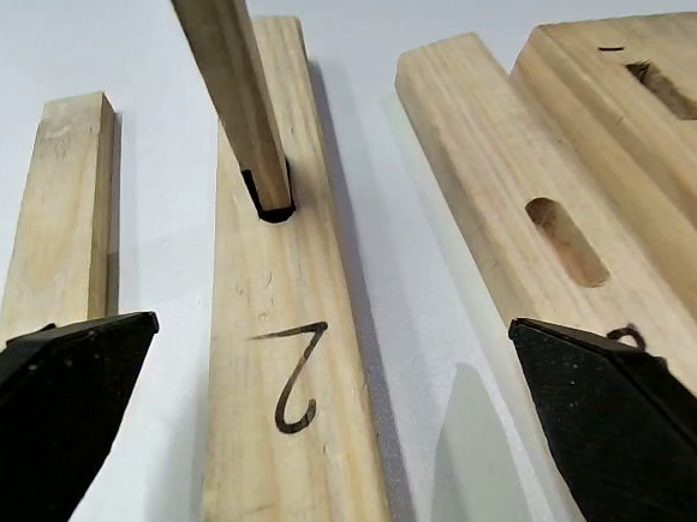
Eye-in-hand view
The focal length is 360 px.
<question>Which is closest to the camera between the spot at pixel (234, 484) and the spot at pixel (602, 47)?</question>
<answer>the spot at pixel (234, 484)</answer>
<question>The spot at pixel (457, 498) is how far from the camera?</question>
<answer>0.085 m</answer>
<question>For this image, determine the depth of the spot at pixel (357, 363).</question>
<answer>0.091 m</answer>
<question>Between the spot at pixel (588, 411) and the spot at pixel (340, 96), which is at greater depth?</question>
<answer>the spot at pixel (340, 96)</answer>
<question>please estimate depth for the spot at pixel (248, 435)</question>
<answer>0.082 m</answer>
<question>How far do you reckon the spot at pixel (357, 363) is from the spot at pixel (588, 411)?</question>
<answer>0.049 m</answer>
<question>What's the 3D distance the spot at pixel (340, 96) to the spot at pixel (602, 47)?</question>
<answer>0.107 m</answer>
